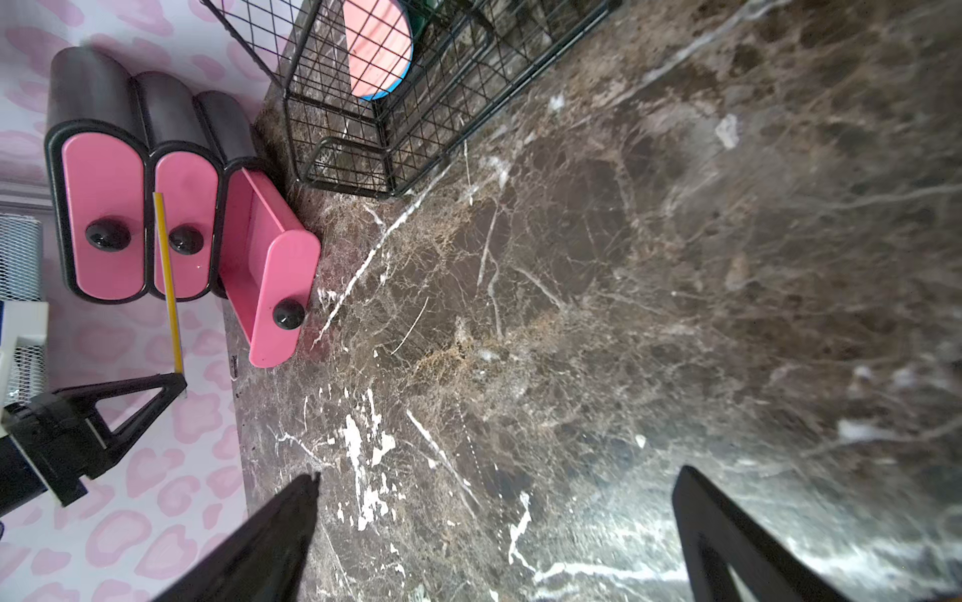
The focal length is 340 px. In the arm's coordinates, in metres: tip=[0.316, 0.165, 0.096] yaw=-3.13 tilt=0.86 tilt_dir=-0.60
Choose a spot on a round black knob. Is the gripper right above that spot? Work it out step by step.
Round black knob: pixel (108, 235)
Where the gripper would land: (616, 419)
Gap right in the picture ≈ -0.425 m
Gap up in the picture ≈ 0.107 m
Picture right, in the arm's axes = (cos(yaw), sin(yaw)) = (cos(-3.13), sin(-3.13)) = (-1.000, -0.012)
Picture up, in the arm's axes = (-sin(yaw), cos(yaw)) = (0.012, -1.000)
Move = gap right × picture right + gap up × picture up = -0.425 × (-1.000, -0.012) + 0.107 × (0.012, -1.000) = (0.426, -0.102) m
Goal = tip + move = (0.316, 0.165) + (0.426, -0.102) = (0.742, 0.063) m
Distance to move = √(0.426² + (-0.102)²) = 0.438 m
Lined up (within 0.02 m)? 0.438 ≥ 0.02, so no
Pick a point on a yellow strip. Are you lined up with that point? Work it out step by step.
Yellow strip: pixel (158, 197)
Where the gripper would land: (616, 419)
Gap right in the picture ≈ -0.415 m
Gap up in the picture ≈ 0.147 m
Picture right, in the arm's axes = (cos(yaw), sin(yaw)) = (cos(-3.13), sin(-3.13)) = (-1.000, -0.012)
Picture up, in the arm's axes = (-sin(yaw), cos(yaw)) = (0.012, -1.000)
Move = gap right × picture right + gap up × picture up = -0.415 × (-1.000, -0.012) + 0.147 × (0.012, -1.000) = (0.417, -0.142) m
Goal = tip + move = (0.316, 0.165) + (0.417, -0.142) = (0.733, 0.023) m
Distance to move = √(0.417² + (-0.142)²) = 0.441 m
Lined up (within 0.02 m)? 0.441 ≥ 0.02, so no
